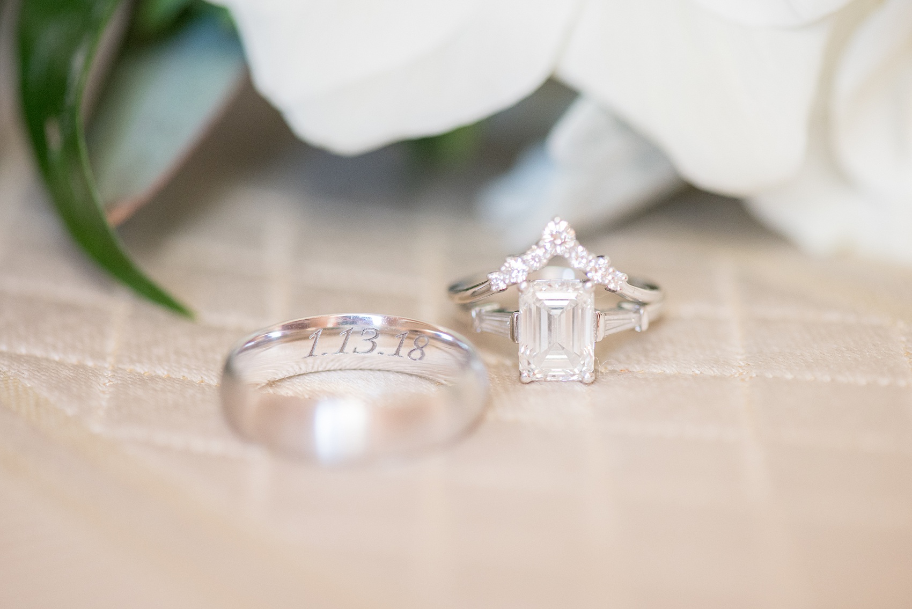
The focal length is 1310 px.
The white flower petal @ <579, 177> appears at a camera distance of 145 mm.
The estimated length of the silver ring shank @ <346, 409> is 24 mm.
The distance from the silver ring shank @ <346, 409> to the green leaf @ <161, 109> is 50 mm.
The true width of the engagement ring @ <557, 306> is 20 mm.
The green leaf @ <161, 109> and the silver ring shank @ <346, 409> differ in depth, and the closer of them is the silver ring shank.
Looking through the camera, the engagement ring @ <557, 306> is about 125 mm away.
